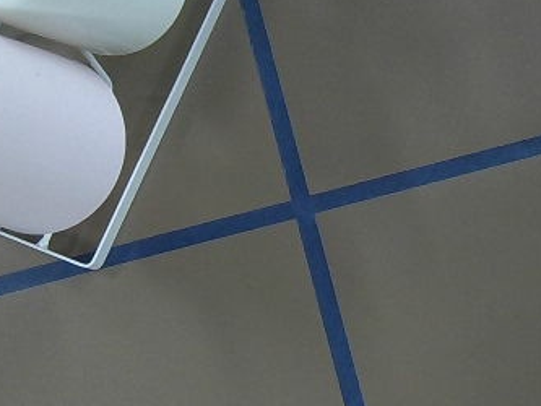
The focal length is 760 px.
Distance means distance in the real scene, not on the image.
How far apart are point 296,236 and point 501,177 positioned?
0.367 feet

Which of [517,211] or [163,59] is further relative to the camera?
[163,59]

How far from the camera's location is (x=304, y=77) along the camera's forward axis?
408 mm

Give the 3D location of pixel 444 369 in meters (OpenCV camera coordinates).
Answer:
(0.088, 0.085, 0.375)

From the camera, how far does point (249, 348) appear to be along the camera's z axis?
385mm

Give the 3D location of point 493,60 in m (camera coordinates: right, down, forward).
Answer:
(0.119, -0.076, 0.400)

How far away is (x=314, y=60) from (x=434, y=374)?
0.177 meters

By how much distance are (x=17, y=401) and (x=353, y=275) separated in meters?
0.182

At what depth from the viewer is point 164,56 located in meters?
0.415

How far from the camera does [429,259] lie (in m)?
0.385

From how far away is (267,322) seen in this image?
387 millimetres

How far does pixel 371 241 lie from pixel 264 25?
0.429 ft

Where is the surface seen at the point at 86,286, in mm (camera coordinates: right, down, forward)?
(-94, 43, 398)

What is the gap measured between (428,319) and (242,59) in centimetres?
16.9

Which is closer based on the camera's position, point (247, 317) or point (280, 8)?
point (247, 317)

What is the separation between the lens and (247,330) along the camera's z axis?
387 millimetres

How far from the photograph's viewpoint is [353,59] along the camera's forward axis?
1.337ft

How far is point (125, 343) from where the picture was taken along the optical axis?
0.391m

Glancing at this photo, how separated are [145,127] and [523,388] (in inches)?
9.39

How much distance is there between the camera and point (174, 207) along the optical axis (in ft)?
1.319
